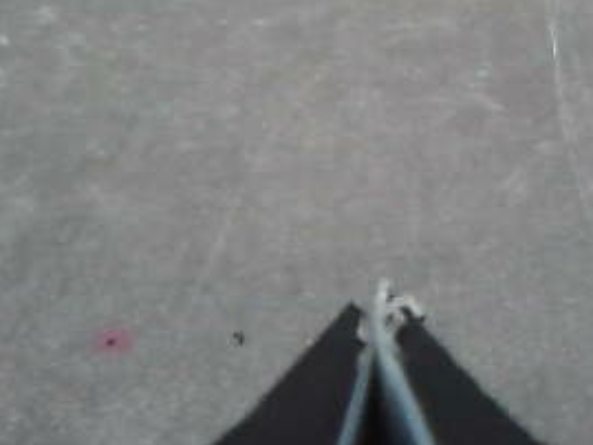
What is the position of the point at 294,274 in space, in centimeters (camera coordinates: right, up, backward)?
(-0.1, -1.6, -31.7)

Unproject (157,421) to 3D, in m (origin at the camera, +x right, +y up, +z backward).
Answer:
(-0.036, -0.053, -0.276)

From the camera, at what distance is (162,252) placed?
0.329 meters

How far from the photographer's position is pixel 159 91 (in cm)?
40.8

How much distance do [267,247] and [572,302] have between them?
0.099 meters

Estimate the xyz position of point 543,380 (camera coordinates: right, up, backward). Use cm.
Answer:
(6.9, -4.4, -27.6)

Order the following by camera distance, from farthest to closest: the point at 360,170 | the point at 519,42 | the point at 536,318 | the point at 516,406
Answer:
the point at 519,42 → the point at 360,170 → the point at 536,318 → the point at 516,406

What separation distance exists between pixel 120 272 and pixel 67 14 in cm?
18.9

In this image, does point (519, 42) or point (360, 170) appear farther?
point (519, 42)

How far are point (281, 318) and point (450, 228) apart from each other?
0.068 m

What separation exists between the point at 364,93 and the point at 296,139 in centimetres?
4.1

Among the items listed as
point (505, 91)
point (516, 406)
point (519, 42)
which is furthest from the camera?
point (519, 42)

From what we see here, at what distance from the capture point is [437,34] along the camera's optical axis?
43.3cm

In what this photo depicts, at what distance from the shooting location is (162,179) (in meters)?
0.361

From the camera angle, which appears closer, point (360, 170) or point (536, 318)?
point (536, 318)

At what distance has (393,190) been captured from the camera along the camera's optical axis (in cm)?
34.7

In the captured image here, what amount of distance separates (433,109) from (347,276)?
0.101 metres

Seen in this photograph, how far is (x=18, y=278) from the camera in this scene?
324 millimetres

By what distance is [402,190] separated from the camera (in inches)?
13.65

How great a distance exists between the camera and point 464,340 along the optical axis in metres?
0.290

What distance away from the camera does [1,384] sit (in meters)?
0.290

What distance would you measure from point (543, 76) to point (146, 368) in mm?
208
